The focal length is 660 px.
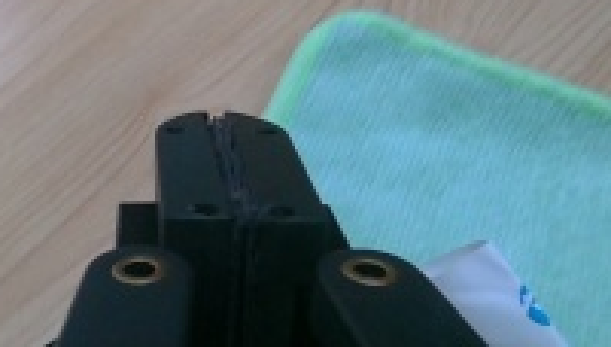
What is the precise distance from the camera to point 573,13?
236 mm

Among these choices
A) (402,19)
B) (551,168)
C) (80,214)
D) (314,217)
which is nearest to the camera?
(314,217)

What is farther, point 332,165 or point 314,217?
point 332,165

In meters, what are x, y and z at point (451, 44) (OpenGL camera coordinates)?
(0.045, 0.041, -0.224)

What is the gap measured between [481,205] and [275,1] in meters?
0.095

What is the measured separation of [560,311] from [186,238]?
4.91 inches

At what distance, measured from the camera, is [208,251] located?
8.7 cm

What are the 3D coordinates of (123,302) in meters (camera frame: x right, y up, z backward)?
(-0.020, -0.014, -0.070)

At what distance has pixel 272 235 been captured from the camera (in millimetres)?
88

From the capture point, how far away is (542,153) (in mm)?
205

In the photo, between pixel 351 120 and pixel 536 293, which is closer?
pixel 536 293

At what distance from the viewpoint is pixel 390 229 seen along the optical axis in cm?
18.6

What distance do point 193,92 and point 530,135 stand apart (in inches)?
3.93

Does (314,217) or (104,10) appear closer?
(314,217)

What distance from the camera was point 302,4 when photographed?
227 millimetres

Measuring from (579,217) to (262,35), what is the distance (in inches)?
4.19

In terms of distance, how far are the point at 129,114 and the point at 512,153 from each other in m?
0.112

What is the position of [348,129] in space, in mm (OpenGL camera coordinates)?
(12, 13, -202)

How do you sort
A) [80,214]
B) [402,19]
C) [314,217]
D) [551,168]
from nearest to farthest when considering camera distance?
[314,217]
[80,214]
[551,168]
[402,19]

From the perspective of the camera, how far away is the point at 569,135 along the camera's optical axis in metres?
0.210

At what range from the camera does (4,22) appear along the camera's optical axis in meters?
0.211

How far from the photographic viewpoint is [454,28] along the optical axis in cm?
22.7
